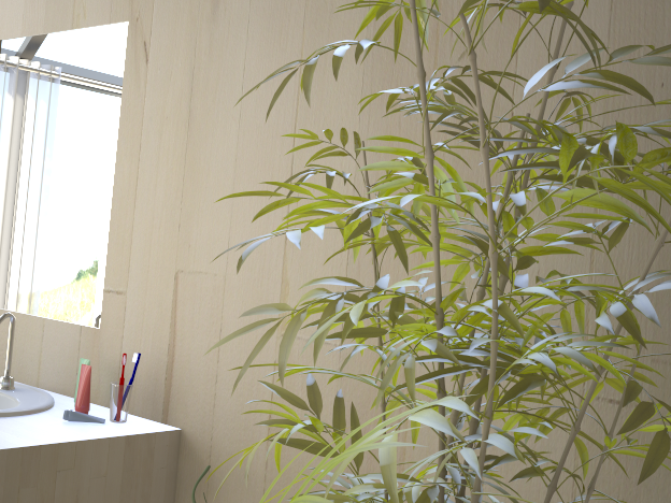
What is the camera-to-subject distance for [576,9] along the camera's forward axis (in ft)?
5.92

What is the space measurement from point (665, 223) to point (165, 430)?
1.58 meters

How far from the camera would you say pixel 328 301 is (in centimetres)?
156

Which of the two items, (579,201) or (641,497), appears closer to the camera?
(579,201)

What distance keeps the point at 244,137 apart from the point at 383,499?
1.19 m

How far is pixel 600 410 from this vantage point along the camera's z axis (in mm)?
1739

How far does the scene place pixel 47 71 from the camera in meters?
2.84

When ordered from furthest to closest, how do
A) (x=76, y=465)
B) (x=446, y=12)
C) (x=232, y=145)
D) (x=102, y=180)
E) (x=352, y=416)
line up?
1. (x=102, y=180)
2. (x=232, y=145)
3. (x=76, y=465)
4. (x=446, y=12)
5. (x=352, y=416)

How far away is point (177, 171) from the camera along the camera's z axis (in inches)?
96.3

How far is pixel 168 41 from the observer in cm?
250

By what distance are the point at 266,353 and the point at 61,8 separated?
51.8 inches

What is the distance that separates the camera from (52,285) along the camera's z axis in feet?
9.05

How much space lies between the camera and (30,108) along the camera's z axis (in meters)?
2.88

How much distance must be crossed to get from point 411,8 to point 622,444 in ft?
3.02

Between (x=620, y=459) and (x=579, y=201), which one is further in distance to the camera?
(x=620, y=459)

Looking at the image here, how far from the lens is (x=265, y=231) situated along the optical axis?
7.37 ft

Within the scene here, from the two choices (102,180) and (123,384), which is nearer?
(123,384)

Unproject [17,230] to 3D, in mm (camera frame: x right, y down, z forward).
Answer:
(-985, -64, 2883)

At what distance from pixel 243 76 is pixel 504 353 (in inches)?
48.8

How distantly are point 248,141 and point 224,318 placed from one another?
44cm

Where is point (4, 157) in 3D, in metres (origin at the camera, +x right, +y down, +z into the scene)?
(-1.05, -0.30, 2.95)

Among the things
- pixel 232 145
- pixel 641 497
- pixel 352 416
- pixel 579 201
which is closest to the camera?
pixel 579 201

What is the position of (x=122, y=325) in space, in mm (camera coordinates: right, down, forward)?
(-577, 200, 2547)
